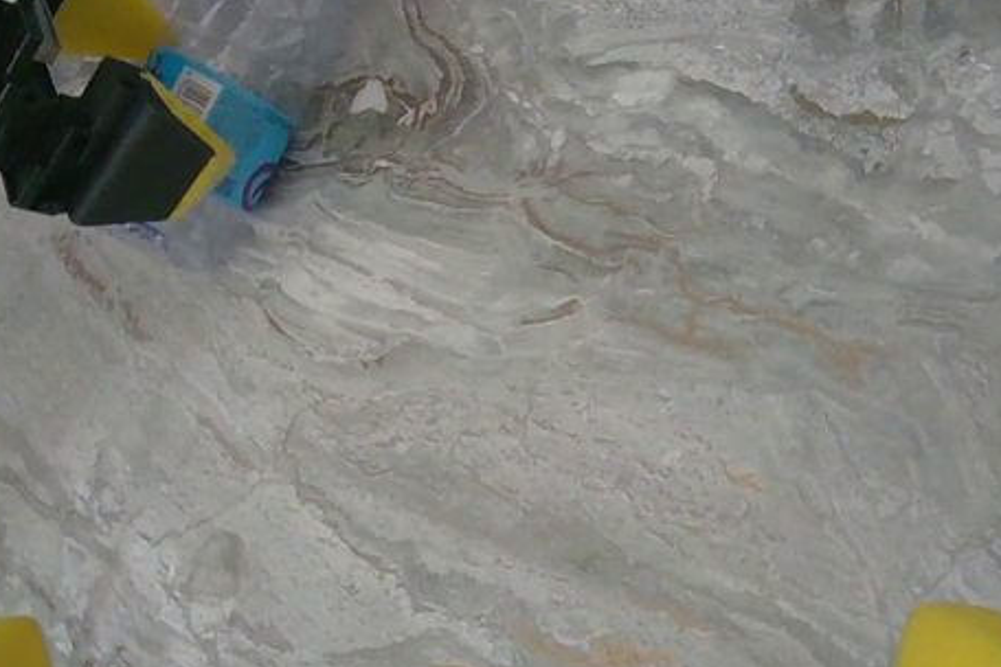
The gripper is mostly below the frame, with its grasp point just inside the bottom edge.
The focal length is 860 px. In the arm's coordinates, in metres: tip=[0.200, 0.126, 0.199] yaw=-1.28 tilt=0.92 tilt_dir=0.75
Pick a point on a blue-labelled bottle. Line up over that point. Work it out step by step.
Blue-labelled bottle: pixel (266, 18)
Spot straight below the gripper: (806, 641)
Gap right in the image ~ -0.187 m
Gap up in the image ~ 0.270 m
Image right, in the arm's axes = (cos(yaw), sin(yaw)) = (cos(-1.28), sin(-1.28)) = (0.287, -0.958)
Image up, in the arm's axes = (-sin(yaw), cos(yaw)) = (0.958, 0.287)
Move = gap right * image right + gap up * image up = -0.187 * (0.287, -0.958) + 0.270 * (0.958, 0.287) = (0.205, 0.257) m
New position = tip + move = (0.200, 0.126) + (0.205, 0.257) = (0.405, 0.383) m
Length of the move = sqrt(0.205**2 + 0.257**2) = 0.329 m
Lined up already (within 0.02 m)? 0.329 >= 0.02, so no
